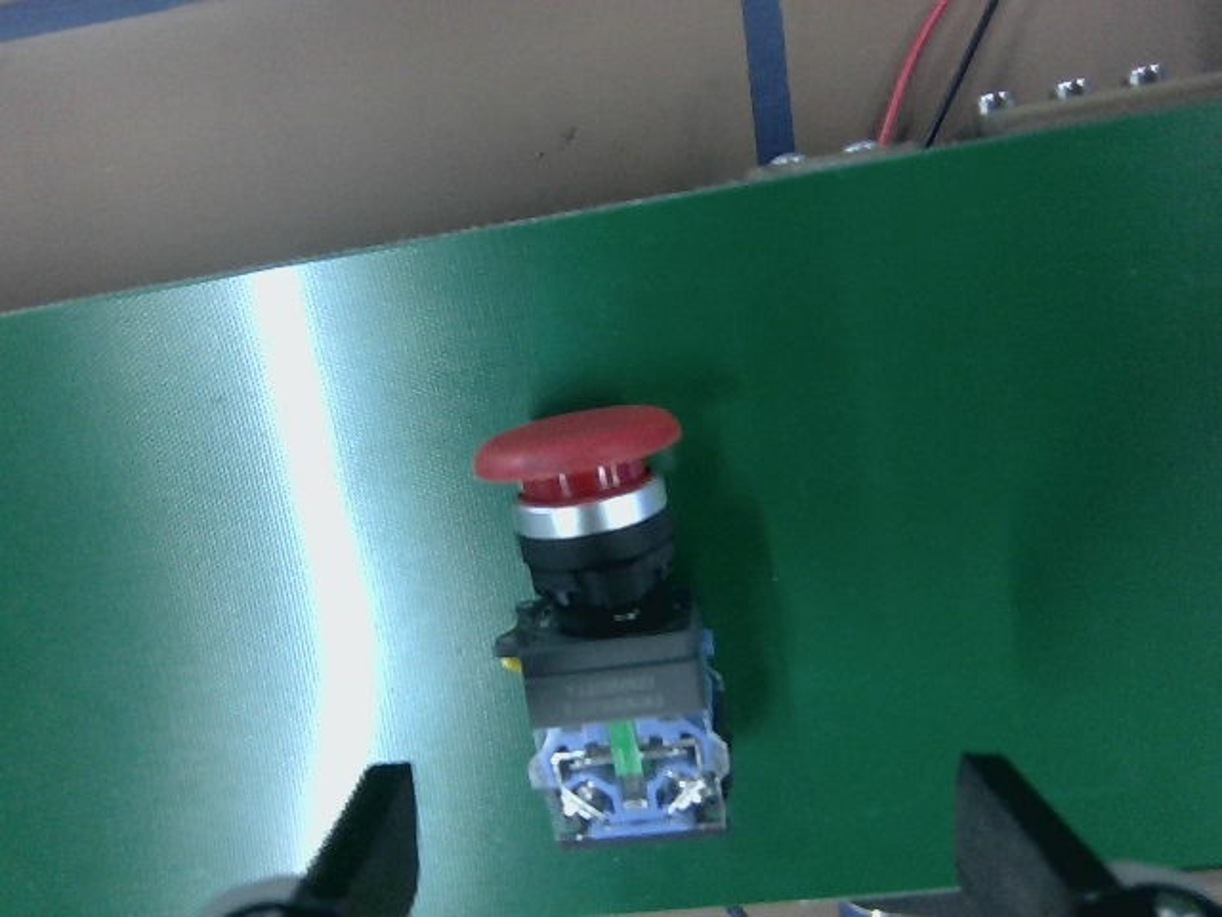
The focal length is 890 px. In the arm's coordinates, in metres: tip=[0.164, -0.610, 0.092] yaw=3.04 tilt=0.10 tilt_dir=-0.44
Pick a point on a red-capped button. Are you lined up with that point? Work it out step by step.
Red-capped button: at (602, 642)
Going straight down, the gripper lands at: (681, 758)
Offset right in the image ≈ -0.014 m
Offset up in the image ≈ 0.023 m
Image right, in the arm's axes = (cos(yaw), sin(yaw)) = (cos(3.04), sin(3.04)) = (-0.995, 0.101)
Image up, in the arm's axes = (-sin(yaw), cos(yaw)) = (-0.101, -0.995)
Move = offset right × image right + offset up × image up = -0.014 × (-0.995, 0.101) + 0.023 × (-0.101, -0.995) = (0.012, -0.024) m
Goal = tip + move = (0.164, -0.610) + (0.012, -0.024) = (0.176, -0.634) m
Length of the move = √(0.012² + (-0.024)²) = 0.027 m
Lined up (within 0.02 m)? 0.027 ≥ 0.02, so no
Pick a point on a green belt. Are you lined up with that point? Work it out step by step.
Green belt: at (955, 381)
Going straight down, the gripper lands at: (681, 758)
Offset right in the image ≈ 0.056 m
Offset up in the image ≈ 0.069 m
Image right, in the arm's axes = (cos(yaw), sin(yaw)) = (cos(3.04), sin(3.04)) = (-0.995, 0.101)
Image up, in the arm's axes = (-sin(yaw), cos(yaw)) = (-0.101, -0.995)
Move = offset right × image right + offset up × image up = 0.056 × (-0.995, 0.101) + 0.069 × (-0.101, -0.995) = (-0.063, -0.063) m
Goal = tip + move = (0.164, -0.610) + (-0.063, -0.063) = (0.101, -0.673) m
Length of the move = √((-0.063)² + (-0.063)²) = 0.089 m
Lined up (within 0.02 m)? 0.089 ≥ 0.02, so no
